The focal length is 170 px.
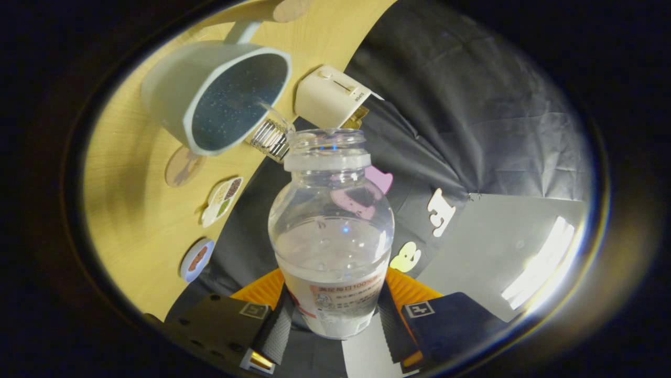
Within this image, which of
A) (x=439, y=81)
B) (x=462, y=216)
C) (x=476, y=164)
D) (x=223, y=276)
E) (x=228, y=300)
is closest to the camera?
(x=228, y=300)

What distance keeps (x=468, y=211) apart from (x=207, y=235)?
1745mm

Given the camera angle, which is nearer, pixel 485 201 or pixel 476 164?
pixel 476 164

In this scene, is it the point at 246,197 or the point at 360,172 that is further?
the point at 246,197

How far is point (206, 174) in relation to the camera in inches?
9.77

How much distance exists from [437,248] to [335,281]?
142.6cm

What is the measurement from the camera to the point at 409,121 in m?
0.911

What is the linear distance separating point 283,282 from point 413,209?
1.045 metres

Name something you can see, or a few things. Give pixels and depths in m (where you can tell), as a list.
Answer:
- table (136, 220)
- open bottle (331, 230): 0.073 m
- cup (217, 96)

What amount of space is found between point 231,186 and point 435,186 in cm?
118.8

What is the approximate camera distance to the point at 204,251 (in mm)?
368

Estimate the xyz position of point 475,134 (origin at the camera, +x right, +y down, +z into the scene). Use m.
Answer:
(0.793, -0.407, 0.705)

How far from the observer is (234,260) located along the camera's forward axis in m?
0.651

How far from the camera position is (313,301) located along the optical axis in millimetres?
80

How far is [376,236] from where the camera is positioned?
7.8 centimetres

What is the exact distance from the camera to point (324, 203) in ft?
0.248

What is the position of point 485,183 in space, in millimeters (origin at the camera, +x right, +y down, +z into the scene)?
(1210, -115, 1042)

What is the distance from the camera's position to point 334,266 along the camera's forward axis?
0.072m
